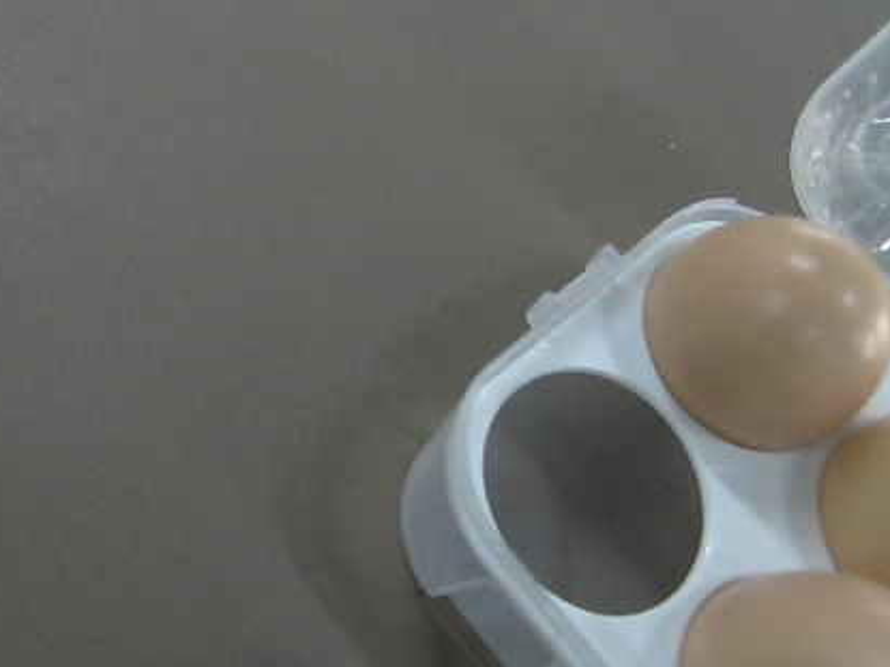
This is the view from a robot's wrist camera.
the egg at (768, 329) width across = 4.1 centimetres.
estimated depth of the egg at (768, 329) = 16.7 centimetres.
